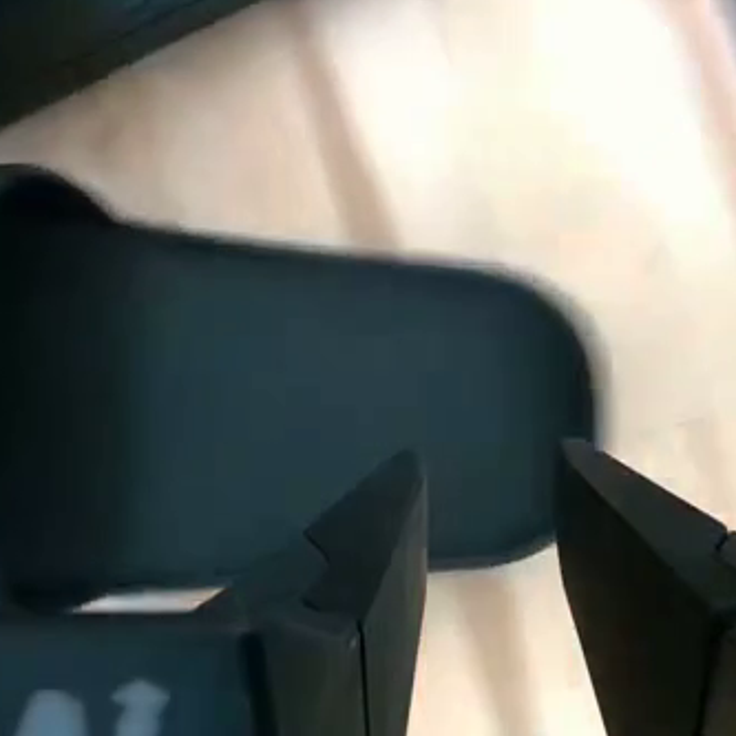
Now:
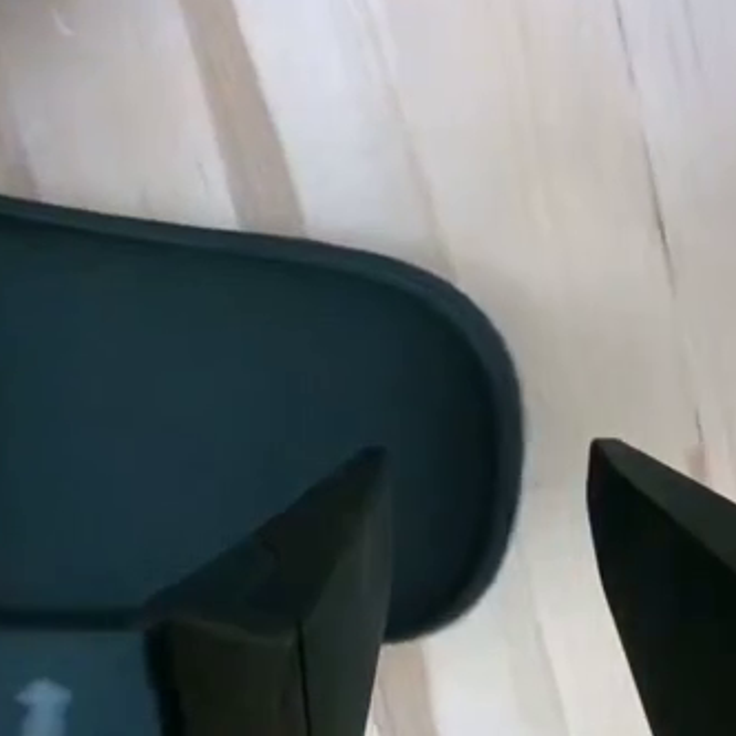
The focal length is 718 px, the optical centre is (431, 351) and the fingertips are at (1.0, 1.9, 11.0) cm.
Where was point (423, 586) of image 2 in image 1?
[508, 529]
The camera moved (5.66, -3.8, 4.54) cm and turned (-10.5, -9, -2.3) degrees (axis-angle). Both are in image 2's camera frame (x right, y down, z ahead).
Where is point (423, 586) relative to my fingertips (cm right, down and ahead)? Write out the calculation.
In image 1: (508, 529)
Lens distortion: small
Corrected for the turn = (508, 529) rotated by (10.5, 9, 2.3) degrees = (617, 402)
Parallax in x = 617 - 423 = 194 px
Pixels from centre = 617 - 431 = 186 px
Depth = (focal length · move right - pixels from centre · move ahead) / parallax = (718 · 5.66 - 186 · 4.54) / 194 = (4063.88 - 844.44) / 194 = 3219.44 / 194 = 16.6 cm
Right of the camera = (x - centre x) · depth / focal length = (423 - 431) · 16.6 / 718 = -0.2 cm
Down from the camera = (y - centre y) · depth / focal length = (586 - 351) · 16.6 / 718 = 5.4 cm
Offset = (right, down, depth) - fingertips = (-0.2, 5.4, 16.6) - (1.0, 1.9, 11.0) = (-1.2, 3.5, 5.6) cm
Would closing now pinch that exact spot? no
